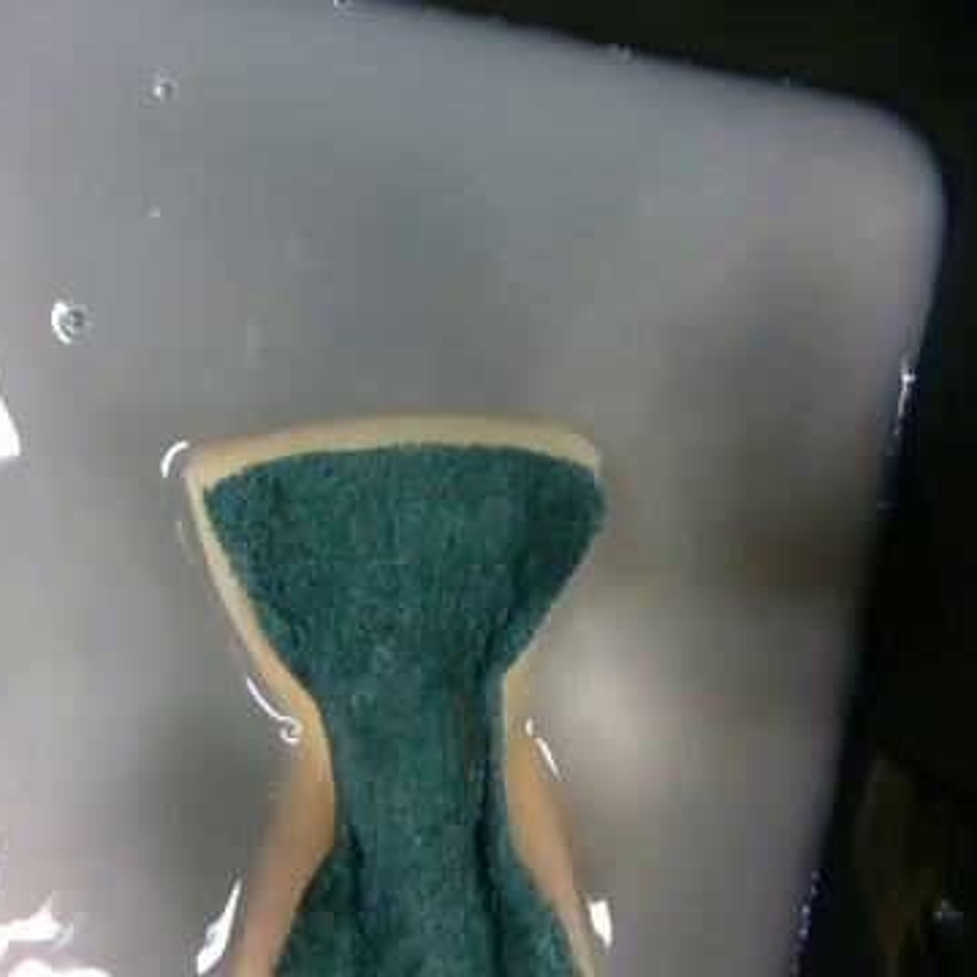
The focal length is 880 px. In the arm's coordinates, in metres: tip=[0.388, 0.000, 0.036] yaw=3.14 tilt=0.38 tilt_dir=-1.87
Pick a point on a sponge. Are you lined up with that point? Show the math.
Sponge: at (400, 679)
Where the gripper would land: (403, 764)
Offset right in the picture ≈ -0.001 m
Offset up in the picture ≈ 0.010 m
Picture right, in the arm's axes = (cos(yaw), sin(yaw)) = (cos(3.14), sin(3.14)) = (-1.000, 0.002)
Picture up, in the arm's axes = (-sin(yaw), cos(yaw)) = (-0.002, -1.000)
Move = offset right × picture right + offset up × picture up = -0.001 × (-1.000, 0.002) + 0.010 × (-0.002, -1.000) = (0.001, -0.010) m
New position = tip + move = (0.388, 0.000) + (0.001, -0.010) = (0.389, -0.010) m
Length of the move = √(0.001² + (-0.010)²) = 0.010 m
Lined up (within 0.02 m)? 0.010 < 0.02, so yes
